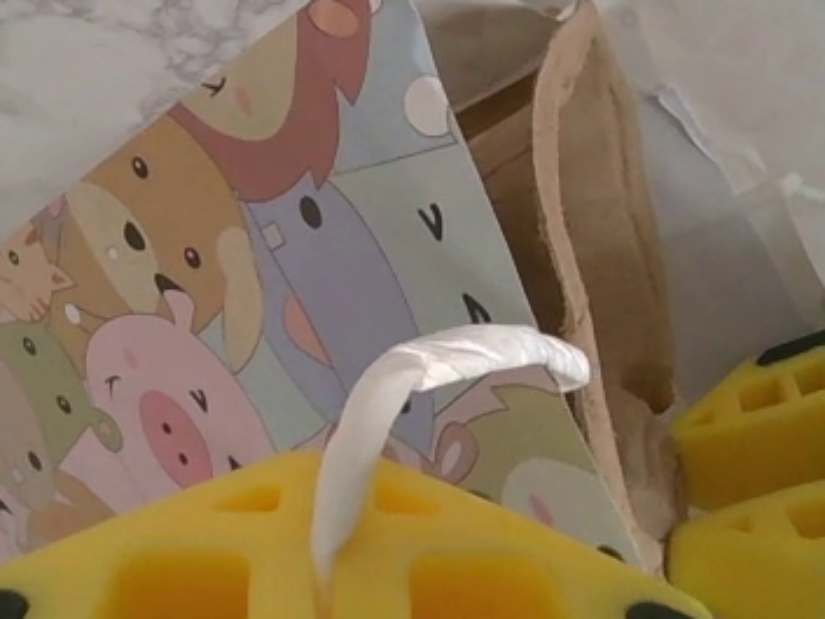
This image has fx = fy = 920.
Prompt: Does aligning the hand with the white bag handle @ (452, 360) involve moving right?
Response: yes

